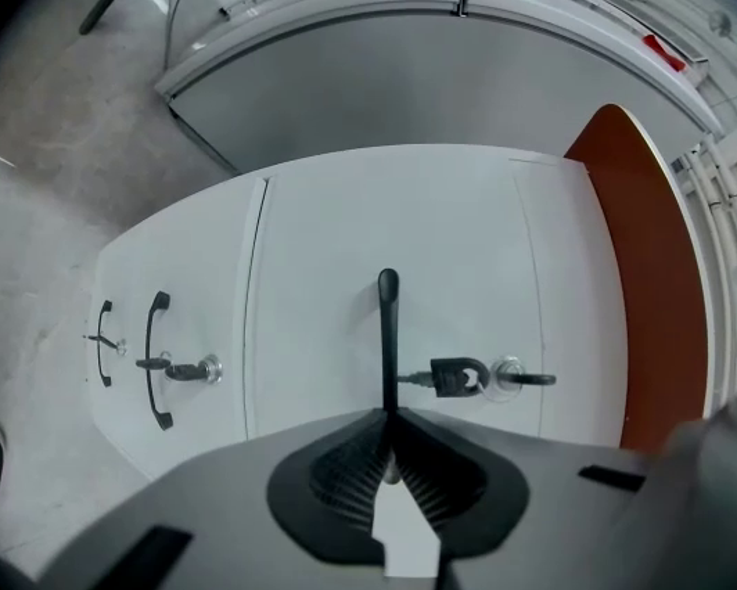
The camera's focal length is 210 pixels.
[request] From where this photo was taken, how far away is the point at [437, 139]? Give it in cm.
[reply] 49.9 cm.
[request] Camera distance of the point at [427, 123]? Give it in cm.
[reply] 45.3 cm.
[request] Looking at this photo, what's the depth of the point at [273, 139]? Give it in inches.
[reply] 19.8 in.
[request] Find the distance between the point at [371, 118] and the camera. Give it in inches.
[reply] 17.7 in.
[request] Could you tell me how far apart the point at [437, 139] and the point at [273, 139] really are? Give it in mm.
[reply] 451 mm.
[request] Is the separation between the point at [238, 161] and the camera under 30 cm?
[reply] No.
